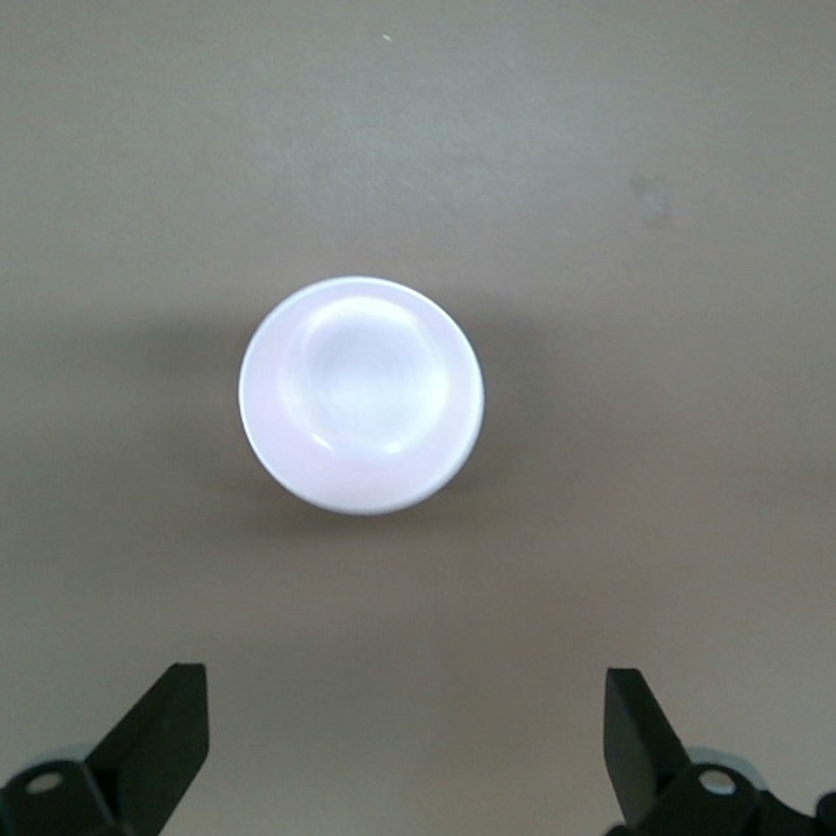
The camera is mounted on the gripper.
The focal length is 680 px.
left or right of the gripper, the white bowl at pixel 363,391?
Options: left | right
left

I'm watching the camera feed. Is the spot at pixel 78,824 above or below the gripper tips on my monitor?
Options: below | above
below

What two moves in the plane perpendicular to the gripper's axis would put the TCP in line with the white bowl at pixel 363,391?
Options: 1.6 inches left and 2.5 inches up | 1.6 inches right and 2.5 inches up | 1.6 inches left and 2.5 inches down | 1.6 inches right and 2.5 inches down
1.6 inches left and 2.5 inches up

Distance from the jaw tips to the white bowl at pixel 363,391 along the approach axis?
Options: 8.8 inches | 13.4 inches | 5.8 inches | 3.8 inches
8.8 inches

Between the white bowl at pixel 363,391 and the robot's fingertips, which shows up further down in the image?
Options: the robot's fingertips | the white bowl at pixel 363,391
the robot's fingertips

